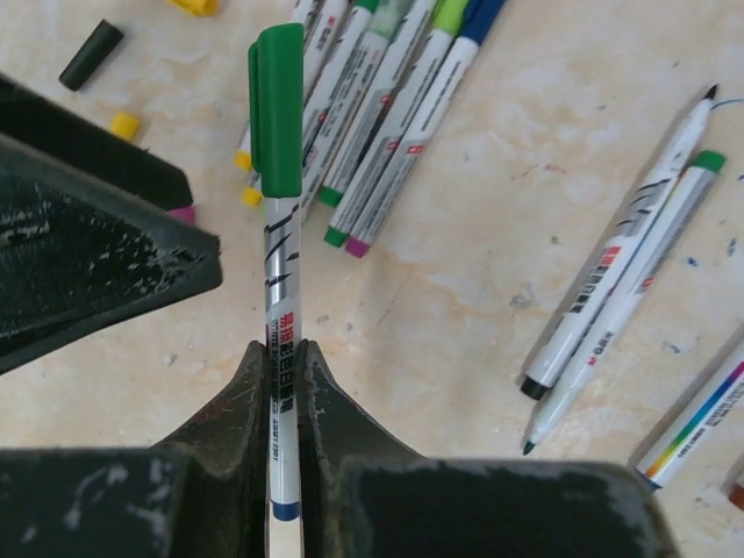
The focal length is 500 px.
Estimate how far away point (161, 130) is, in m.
0.26
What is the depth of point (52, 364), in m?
0.28
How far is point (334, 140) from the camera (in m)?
0.22
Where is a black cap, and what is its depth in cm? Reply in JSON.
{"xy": [533, 388], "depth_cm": 20.3}
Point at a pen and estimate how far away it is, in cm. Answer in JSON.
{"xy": [626, 241], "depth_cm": 19.0}
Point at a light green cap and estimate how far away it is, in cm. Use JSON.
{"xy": [451, 22], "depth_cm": 20.5}
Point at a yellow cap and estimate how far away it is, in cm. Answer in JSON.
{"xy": [126, 122], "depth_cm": 25.3}
